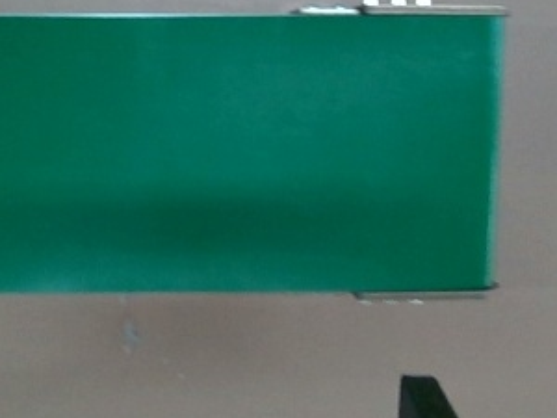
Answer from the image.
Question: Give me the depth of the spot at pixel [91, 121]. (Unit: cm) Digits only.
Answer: 37.0

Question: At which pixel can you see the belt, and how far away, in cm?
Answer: [71, 149], 37.2 centimeters

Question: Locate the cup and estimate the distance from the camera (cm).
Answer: Can't see any cup

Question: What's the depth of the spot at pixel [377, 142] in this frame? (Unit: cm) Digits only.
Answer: 38.6

